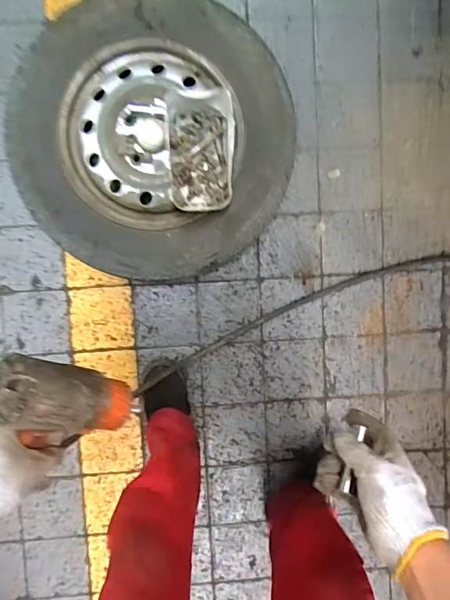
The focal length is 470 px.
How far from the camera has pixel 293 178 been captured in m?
1.133

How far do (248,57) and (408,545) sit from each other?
2.813 ft

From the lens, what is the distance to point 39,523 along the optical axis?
45.93 inches

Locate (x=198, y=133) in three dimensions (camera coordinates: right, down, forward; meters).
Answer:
(-0.052, -0.330, 0.934)

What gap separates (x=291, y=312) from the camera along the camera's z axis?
116.4 centimetres

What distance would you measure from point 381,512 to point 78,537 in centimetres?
97.5

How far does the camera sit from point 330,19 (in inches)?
43.90

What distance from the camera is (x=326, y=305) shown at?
1.167 meters

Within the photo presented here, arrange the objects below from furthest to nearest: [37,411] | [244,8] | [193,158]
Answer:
[244,8], [193,158], [37,411]

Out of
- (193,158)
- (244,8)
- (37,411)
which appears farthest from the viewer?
(244,8)

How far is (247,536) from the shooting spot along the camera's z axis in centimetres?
120.5

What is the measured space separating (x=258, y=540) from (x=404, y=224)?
879 mm

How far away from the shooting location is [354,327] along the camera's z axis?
1.177m

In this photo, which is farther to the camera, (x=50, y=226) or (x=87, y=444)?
(x=87, y=444)

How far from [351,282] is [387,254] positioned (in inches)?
4.46

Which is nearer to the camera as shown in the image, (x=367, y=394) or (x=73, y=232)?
(x=73, y=232)

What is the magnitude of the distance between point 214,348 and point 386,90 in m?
0.745

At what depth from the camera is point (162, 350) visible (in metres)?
1.151

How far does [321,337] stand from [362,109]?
557mm

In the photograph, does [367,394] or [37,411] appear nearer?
[37,411]

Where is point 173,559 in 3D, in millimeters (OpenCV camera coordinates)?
(-79, 403, 729)

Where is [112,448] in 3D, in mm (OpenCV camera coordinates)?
(-283, 371, 1178)

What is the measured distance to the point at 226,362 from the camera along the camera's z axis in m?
1.162
